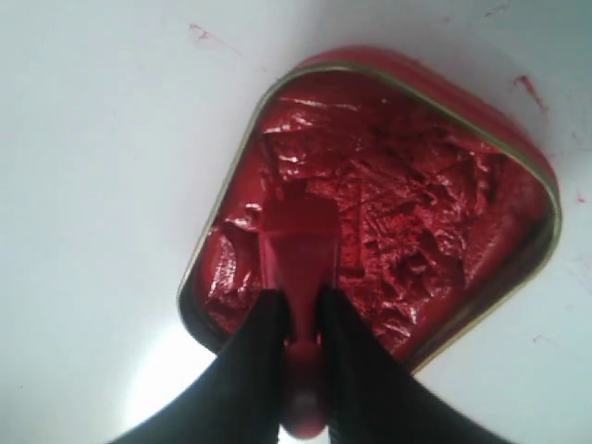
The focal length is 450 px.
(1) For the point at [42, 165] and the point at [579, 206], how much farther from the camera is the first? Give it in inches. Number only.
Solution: 2.9
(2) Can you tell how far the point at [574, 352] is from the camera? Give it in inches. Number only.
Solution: 6.0
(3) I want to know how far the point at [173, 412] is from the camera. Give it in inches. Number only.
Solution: 2.6
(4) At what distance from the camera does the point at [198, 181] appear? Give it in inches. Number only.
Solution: 6.8
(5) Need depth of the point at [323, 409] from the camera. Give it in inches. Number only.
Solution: 3.8
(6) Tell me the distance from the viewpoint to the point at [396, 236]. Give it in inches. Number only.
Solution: 5.9
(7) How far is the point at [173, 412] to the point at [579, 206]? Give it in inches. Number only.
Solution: 4.6
